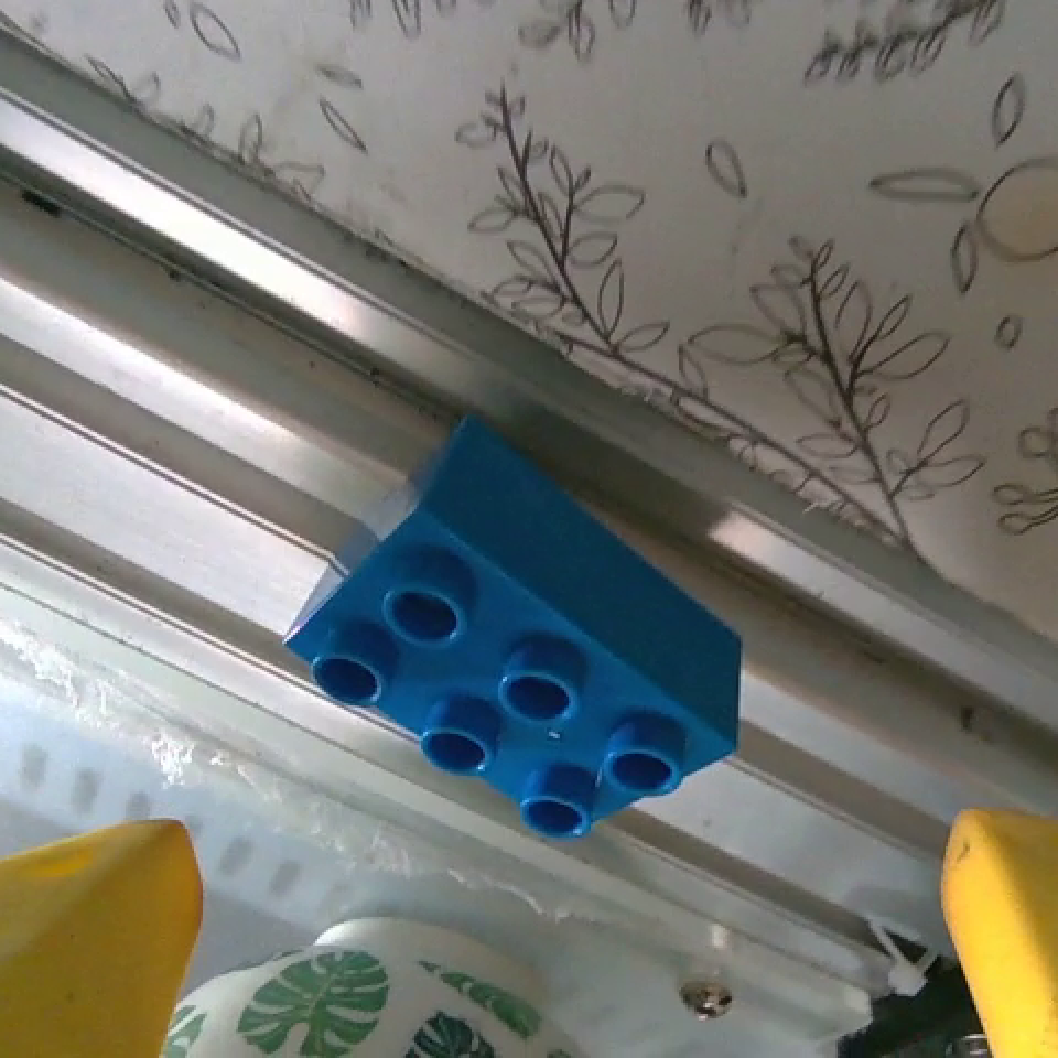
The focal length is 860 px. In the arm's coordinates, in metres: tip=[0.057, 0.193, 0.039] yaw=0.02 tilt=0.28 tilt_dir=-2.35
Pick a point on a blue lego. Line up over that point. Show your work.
Blue lego: at (552, 671)
Going straight down, the gripper lands at: (590, 769)
Gap right in the picture ~ -0.004 m
Gap up in the picture ~ 0.017 m
Picture right, in the arm's axes = (cos(yaw), sin(yaw)) = (cos(0.02), sin(0.02)) = (1.000, 0.020)
Picture up, in the arm's axes = (-sin(yaw), cos(yaw)) = (-0.020, 1.000)
Move = gap right * picture right + gap up * picture up = -0.004 * (1.000, 0.020) + 0.017 * (-0.020, 1.000) = (-0.004, 0.017) m
New position = tip + move = (0.057, 0.193) + (-0.004, 0.017) = (0.053, 0.210) m
Length of the move = sqrt((-0.004)**2 + 0.017**2) = 0.017 m
Lined up before moving (within 0.02 m)? 0.017 < 0.02, so yes
